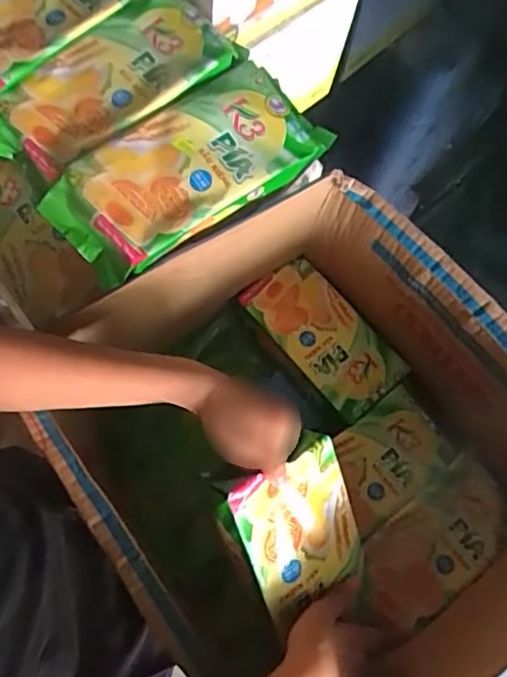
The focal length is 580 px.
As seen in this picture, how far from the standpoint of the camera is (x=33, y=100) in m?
0.52

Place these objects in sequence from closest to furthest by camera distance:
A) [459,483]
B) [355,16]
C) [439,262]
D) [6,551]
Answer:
1. [6,551]
2. [439,262]
3. [459,483]
4. [355,16]

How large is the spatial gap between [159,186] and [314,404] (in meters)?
0.34

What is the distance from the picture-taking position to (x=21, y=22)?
0.53m

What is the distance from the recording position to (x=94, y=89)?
52.8 cm

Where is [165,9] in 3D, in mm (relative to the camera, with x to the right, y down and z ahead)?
(-81, -306, 537)

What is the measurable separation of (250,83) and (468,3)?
0.44 metres

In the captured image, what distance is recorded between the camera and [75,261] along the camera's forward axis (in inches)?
22.66

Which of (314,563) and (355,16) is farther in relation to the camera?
(355,16)

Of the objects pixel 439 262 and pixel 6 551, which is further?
pixel 439 262

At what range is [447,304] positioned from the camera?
0.59 metres

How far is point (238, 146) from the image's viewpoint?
0.52m

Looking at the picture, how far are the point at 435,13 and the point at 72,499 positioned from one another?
2.651ft

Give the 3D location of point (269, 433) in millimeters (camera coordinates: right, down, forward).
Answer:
(13, 74, 453)

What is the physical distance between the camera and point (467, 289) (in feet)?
1.86

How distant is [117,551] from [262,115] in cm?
39.8

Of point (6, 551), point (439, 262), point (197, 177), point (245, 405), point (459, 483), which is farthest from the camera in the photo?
point (459, 483)

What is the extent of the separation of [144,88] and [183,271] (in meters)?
0.17

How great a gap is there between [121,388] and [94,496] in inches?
3.71

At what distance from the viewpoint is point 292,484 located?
1.563 ft

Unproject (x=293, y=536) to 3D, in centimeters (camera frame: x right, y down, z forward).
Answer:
(3.4, 16.5, 48.5)

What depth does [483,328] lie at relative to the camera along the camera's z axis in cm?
56.5
